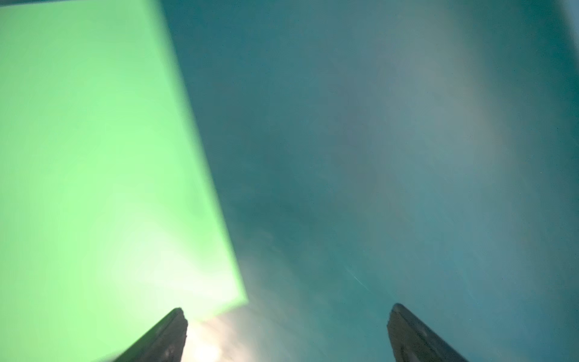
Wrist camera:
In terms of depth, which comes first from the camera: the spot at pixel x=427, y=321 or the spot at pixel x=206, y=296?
The spot at pixel x=206, y=296, I think.
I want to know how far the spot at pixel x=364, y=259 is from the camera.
Estimated at 16.9 centimeters.
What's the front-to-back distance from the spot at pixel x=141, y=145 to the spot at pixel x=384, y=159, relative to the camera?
Just about 4.2 centimeters.
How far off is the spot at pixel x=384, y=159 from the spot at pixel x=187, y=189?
It comes to 15.3 centimeters.
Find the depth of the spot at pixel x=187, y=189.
It's about 13.4 centimeters away.
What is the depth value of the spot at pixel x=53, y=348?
The camera is 12.2 centimeters from the spot at pixel x=53, y=348.
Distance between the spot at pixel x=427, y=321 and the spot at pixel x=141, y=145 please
The distance is about 27.0 centimeters.
